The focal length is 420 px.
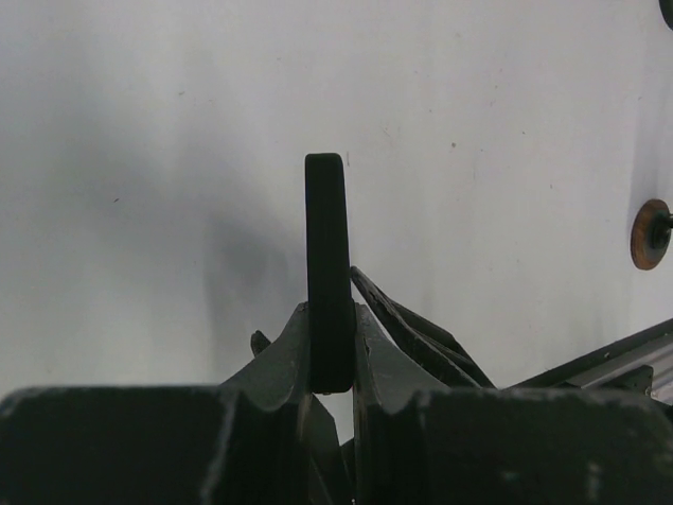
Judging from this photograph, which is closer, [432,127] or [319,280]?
[319,280]

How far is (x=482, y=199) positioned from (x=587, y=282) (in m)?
0.216

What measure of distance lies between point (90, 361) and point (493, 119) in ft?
1.190

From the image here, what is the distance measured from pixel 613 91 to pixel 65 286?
1.807 feet

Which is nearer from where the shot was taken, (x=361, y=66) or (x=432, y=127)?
(x=361, y=66)

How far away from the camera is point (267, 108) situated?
268mm

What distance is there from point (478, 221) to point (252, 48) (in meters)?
0.241

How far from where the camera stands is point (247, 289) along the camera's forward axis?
0.277 meters

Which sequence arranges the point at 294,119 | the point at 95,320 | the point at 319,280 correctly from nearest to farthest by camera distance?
the point at 319,280
the point at 95,320
the point at 294,119

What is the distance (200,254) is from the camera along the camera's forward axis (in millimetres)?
259

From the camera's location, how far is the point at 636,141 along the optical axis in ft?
1.632

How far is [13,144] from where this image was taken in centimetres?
20.6

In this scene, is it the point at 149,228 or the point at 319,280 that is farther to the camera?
the point at 149,228

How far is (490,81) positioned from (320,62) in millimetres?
169

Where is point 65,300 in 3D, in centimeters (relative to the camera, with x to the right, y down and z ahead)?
(-14.8, 2.6, 22.5)

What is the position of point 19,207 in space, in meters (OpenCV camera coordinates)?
(-0.161, -0.023, 0.210)

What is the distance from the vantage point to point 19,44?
202mm

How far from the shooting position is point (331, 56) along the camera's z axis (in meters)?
0.286

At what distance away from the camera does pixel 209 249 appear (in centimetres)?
26.1

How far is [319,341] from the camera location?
0.373 feet

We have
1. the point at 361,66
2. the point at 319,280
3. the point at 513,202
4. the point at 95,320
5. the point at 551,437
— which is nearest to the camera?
the point at 551,437

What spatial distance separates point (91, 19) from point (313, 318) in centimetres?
21.0

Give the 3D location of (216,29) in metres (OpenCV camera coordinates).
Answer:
(-0.071, -0.133, 0.246)
